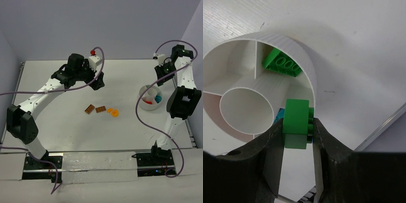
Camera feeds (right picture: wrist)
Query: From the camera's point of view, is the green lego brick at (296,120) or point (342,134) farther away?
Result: Point (342,134)
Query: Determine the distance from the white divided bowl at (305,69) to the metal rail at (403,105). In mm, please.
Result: 210 millimetres
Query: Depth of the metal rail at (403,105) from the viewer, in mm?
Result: 293 millimetres
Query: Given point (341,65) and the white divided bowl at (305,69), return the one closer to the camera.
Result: The white divided bowl at (305,69)
